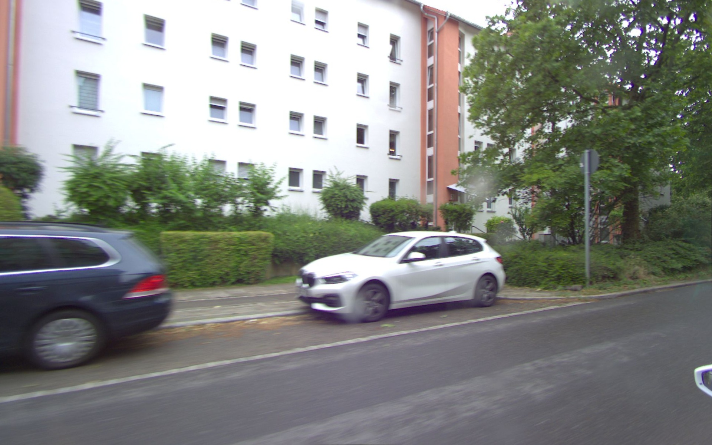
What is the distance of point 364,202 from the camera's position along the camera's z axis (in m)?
16.1

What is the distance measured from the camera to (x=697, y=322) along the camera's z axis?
5798 mm

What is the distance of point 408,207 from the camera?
51.8 feet

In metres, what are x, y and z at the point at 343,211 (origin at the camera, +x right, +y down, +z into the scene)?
(-0.66, -0.54, 15.50)

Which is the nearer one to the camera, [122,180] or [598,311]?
[598,311]

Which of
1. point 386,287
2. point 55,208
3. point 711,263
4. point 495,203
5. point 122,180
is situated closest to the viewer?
point 386,287

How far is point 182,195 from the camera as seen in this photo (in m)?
10.5

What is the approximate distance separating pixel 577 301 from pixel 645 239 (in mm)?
7622

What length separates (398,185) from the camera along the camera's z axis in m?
21.0

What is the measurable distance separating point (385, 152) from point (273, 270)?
10565 millimetres

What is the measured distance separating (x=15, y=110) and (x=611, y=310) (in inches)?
717

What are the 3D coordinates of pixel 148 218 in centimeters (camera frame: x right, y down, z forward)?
(-658, -21, 1141)

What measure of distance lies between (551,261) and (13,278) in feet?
32.9

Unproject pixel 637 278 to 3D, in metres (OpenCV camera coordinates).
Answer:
(7.26, 1.33, 9.51)

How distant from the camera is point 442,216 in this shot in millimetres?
17412

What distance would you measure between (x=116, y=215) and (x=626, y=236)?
1585cm

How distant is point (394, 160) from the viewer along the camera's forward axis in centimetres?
2085

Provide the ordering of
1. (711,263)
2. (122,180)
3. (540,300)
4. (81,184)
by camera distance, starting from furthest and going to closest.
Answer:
1. (711,263)
2. (122,180)
3. (81,184)
4. (540,300)

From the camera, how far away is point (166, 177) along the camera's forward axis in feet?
35.5

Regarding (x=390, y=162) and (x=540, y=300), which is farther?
(x=390, y=162)

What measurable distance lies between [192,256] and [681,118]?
46.7 ft

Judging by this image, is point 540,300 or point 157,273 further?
point 540,300

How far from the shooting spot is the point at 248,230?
11.1 m
